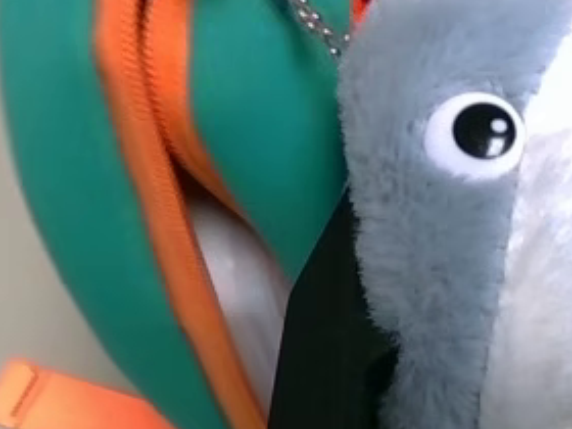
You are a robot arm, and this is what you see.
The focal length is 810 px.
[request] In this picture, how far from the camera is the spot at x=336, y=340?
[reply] The depth of the spot at x=336, y=340 is 88 mm.
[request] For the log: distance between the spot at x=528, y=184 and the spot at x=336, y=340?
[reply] The straight-line distance between the spot at x=528, y=184 and the spot at x=336, y=340 is 26 mm.
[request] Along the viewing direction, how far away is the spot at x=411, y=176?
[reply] Measured from the camera, the spot at x=411, y=176 is 84 mm away.
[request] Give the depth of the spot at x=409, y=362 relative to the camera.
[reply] The spot at x=409, y=362 appears at a camera distance of 86 mm.
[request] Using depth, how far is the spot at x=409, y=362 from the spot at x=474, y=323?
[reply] The spot at x=474, y=323 lies at a distance from the spot at x=409, y=362 of about 8 mm.
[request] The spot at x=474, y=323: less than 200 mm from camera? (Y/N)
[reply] Y
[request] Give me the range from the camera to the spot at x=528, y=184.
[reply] From the viewpoint of this photo, the spot at x=528, y=184 is 80 mm away.
